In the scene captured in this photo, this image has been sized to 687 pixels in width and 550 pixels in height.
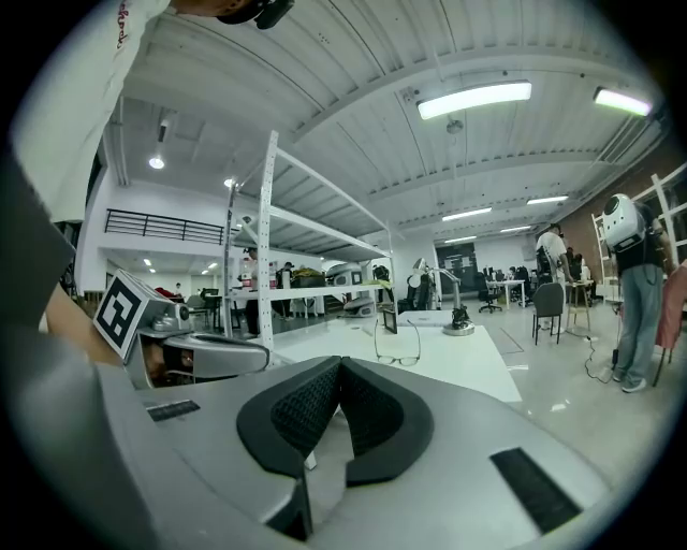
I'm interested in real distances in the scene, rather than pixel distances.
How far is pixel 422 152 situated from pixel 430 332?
2531 mm

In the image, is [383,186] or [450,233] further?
[450,233]

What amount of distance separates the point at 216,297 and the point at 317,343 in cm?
364.6

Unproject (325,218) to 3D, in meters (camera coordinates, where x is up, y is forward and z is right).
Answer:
(0.649, 1.809, -0.204)

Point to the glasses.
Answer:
(409, 360)

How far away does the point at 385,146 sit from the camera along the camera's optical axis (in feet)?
6.114

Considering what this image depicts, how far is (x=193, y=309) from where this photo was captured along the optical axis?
113.63 inches

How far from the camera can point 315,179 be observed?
3.640 feet

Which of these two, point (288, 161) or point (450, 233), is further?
point (450, 233)

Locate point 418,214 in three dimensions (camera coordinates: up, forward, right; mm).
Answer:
(1645, 4034, 2034)

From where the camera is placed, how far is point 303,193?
1279 millimetres

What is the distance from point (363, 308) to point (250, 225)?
152.5 cm

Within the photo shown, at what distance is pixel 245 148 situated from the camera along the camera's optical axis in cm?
174.1

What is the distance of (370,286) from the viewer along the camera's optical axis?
1.529 meters

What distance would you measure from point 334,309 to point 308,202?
3444 mm

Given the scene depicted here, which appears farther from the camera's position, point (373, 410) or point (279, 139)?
point (279, 139)

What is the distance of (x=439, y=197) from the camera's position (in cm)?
310.6

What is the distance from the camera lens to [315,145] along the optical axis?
1.775 meters
